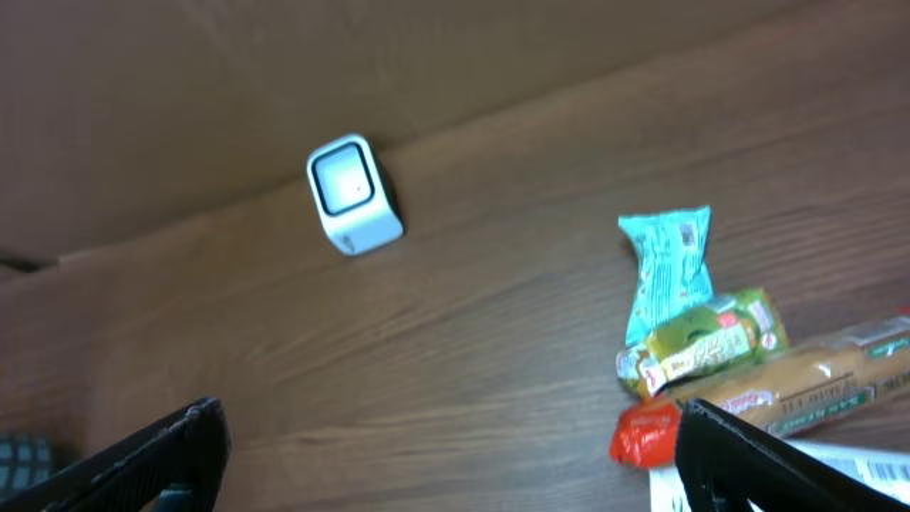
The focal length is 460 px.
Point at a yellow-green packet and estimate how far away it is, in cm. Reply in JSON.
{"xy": [707, 342], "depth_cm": 38.2}
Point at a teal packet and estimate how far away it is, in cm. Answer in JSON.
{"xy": [668, 270], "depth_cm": 44.2}
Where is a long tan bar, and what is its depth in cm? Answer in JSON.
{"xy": [832, 373], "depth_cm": 33.5}
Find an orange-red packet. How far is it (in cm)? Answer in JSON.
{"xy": [647, 433], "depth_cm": 35.3}
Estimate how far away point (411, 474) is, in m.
0.476
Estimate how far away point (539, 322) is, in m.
0.498
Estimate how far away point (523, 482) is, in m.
0.438
